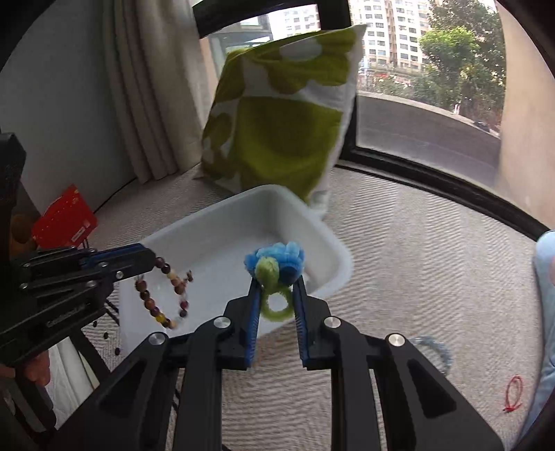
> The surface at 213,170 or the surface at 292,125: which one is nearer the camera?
The surface at 292,125
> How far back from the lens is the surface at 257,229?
Approx. 13.9 in
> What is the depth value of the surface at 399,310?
Approx. 9.0 in
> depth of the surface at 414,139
Approx. 15.1 in
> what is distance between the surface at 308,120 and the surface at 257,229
Approx. 7.7 in
